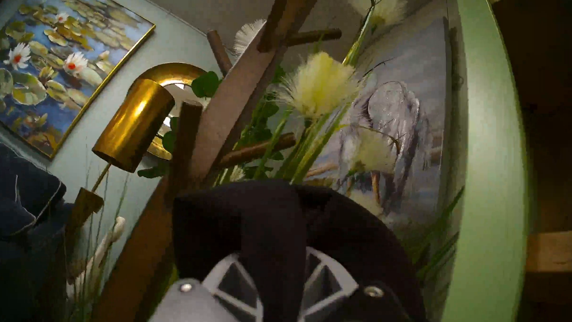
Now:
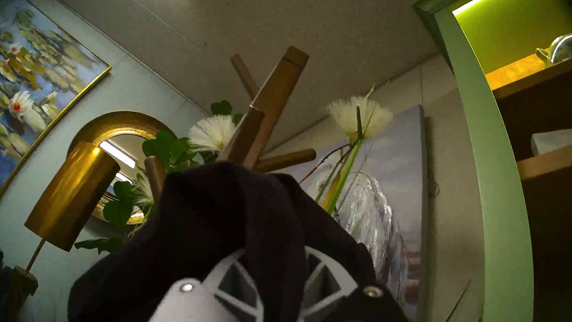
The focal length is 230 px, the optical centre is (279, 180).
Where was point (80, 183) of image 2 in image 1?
[141, 114]
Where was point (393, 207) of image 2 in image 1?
[420, 99]
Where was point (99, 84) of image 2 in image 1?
[146, 41]
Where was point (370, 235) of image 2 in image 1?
[400, 126]
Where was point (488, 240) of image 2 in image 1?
[465, 35]
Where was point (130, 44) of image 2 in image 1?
[170, 3]
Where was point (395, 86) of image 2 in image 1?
[424, 10]
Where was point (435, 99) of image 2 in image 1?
[458, 13]
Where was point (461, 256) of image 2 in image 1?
hidden
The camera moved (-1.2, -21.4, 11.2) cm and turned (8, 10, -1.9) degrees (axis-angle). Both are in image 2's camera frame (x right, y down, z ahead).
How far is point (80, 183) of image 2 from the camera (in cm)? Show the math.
Same point in image 1: (141, 114)
Lens distortion: too large to triangulate
Depth by eye ~ 80.6 cm
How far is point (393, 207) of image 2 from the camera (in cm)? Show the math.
Same point in image 1: (420, 99)
Lens distortion: too large to triangulate
Depth by eye ~ 64.3 cm
